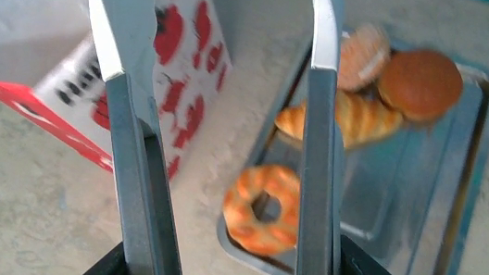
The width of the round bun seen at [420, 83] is 89 mm.
